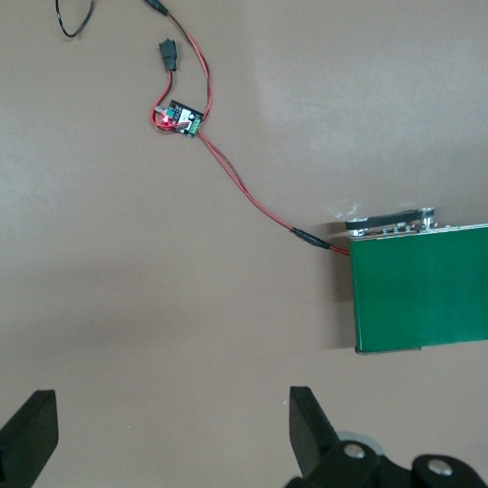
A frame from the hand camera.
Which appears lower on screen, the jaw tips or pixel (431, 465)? pixel (431, 465)
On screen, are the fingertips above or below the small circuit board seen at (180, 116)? below
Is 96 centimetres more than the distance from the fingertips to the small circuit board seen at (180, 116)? yes
